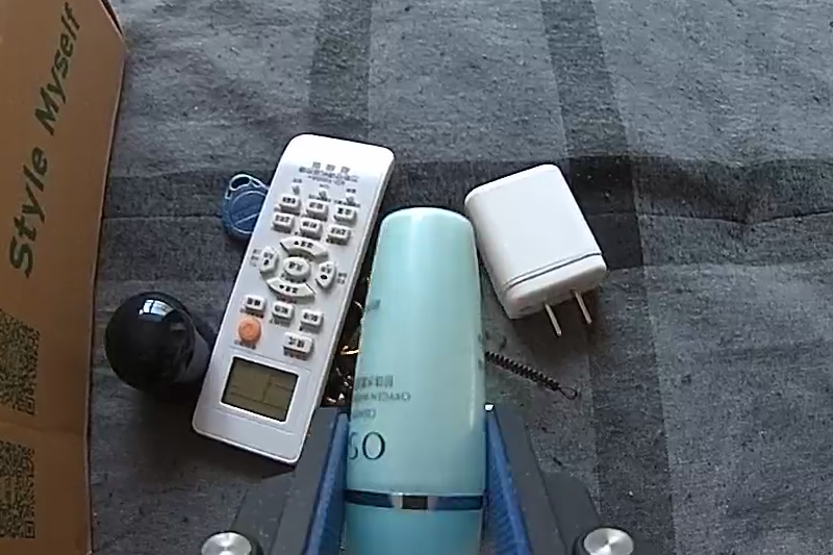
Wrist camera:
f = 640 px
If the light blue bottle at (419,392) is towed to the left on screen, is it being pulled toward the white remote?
Yes
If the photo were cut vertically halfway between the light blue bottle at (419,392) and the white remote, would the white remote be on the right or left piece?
Left
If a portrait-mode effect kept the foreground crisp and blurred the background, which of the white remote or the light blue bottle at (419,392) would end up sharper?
The light blue bottle
